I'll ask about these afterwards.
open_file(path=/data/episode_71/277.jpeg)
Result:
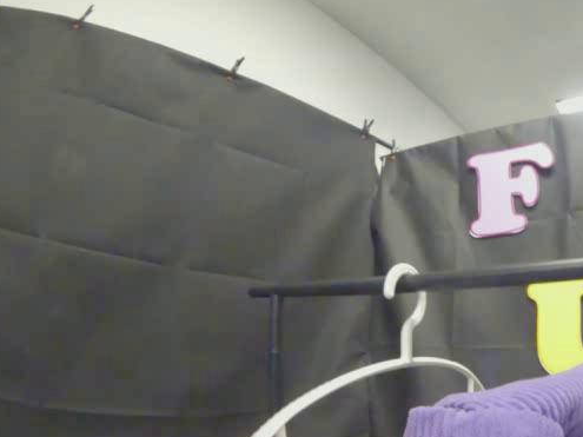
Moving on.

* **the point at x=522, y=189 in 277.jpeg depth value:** 0.94 metres
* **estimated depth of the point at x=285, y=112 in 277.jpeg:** 1.32 metres
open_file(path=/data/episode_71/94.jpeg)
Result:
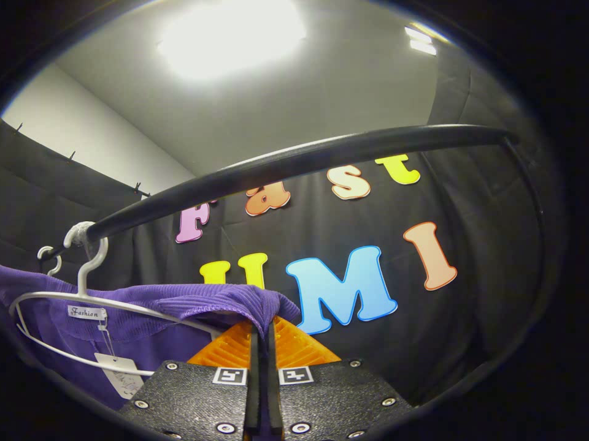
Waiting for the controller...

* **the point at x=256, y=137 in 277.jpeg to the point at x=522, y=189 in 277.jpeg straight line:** 0.85 metres
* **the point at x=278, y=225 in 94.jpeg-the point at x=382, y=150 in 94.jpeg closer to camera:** the point at x=382, y=150 in 94.jpeg
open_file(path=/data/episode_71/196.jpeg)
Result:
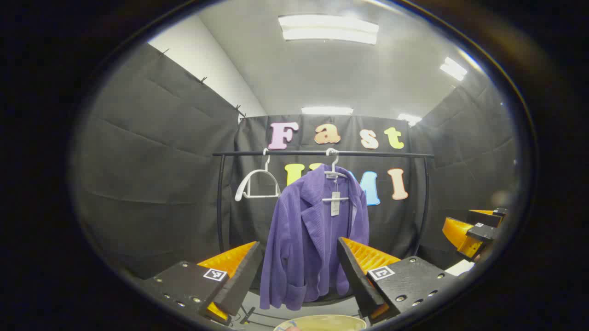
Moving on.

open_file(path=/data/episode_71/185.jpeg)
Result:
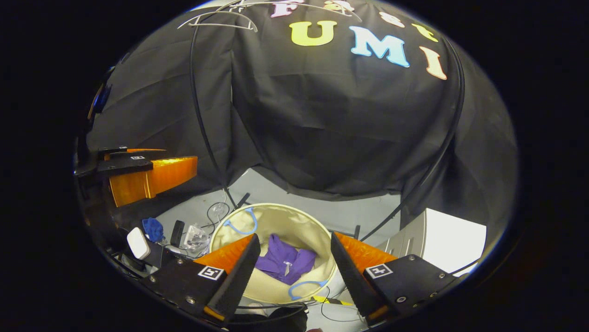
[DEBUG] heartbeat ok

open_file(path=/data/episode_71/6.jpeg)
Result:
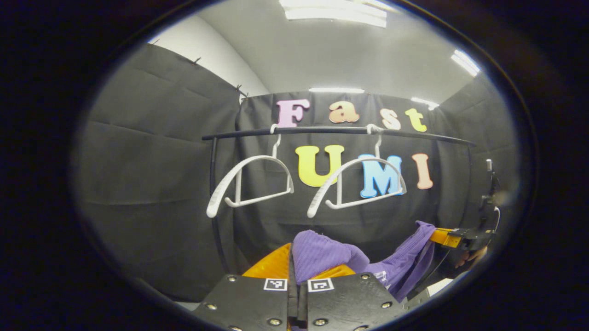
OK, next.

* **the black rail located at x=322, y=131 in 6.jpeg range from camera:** 0.35 metres
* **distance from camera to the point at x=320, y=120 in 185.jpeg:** 0.74 metres
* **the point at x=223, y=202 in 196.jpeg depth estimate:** 1.07 metres
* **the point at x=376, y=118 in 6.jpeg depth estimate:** 0.93 metres
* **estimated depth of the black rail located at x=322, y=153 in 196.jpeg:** 0.53 metres
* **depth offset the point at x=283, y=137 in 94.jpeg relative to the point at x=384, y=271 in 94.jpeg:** 1.61 metres
